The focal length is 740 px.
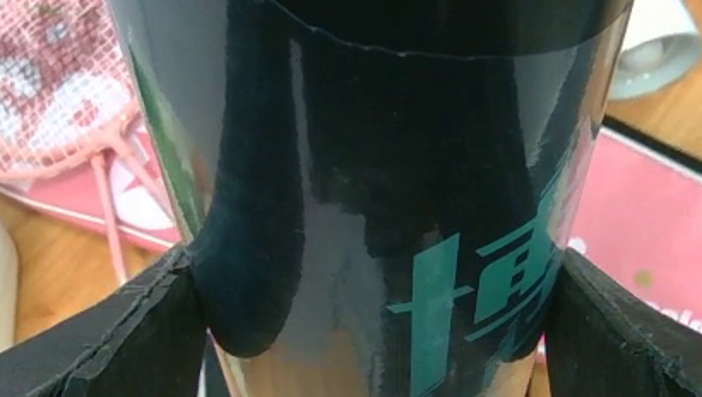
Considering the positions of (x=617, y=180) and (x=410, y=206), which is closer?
(x=410, y=206)

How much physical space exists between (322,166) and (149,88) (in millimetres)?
25

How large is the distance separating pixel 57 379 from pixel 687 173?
384 mm

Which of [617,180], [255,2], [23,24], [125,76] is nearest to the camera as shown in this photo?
[255,2]

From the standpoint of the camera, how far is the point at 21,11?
23.59 inches

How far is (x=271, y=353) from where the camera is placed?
11.9 cm

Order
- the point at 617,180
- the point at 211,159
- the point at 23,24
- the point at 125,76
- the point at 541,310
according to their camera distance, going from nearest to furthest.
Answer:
the point at 211,159 < the point at 541,310 < the point at 617,180 < the point at 125,76 < the point at 23,24

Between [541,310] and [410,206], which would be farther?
[541,310]

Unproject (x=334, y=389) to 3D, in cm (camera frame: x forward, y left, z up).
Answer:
(11.9, 0.2, -3.0)

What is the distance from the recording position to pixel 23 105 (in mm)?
572

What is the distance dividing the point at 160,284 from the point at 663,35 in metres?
0.354

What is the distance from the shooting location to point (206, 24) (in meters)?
0.077

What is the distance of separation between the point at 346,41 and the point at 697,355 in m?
0.058

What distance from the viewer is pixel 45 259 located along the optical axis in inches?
21.38

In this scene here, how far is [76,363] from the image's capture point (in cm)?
8.8

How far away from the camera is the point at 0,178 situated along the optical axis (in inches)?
21.11

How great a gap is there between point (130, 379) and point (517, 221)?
54 millimetres

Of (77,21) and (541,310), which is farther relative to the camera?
(77,21)

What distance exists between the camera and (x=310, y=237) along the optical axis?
9.5 cm

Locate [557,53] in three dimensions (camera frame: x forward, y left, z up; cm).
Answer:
(7.9, -2.3, 1.6)

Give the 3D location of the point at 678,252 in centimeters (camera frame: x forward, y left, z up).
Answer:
(38.5, -17.4, -2.9)

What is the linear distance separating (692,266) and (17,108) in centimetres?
48.4

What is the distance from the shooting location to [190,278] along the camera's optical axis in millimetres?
125
